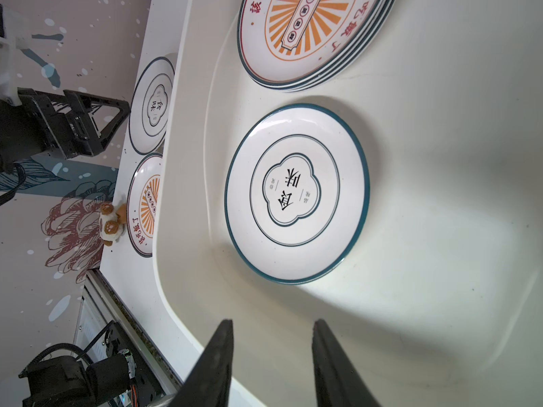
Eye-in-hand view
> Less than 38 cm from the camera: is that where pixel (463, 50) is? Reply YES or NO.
YES
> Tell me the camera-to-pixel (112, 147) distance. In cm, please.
About 60.1 cm.
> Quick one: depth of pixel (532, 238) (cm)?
About 13.9 cm from the camera.
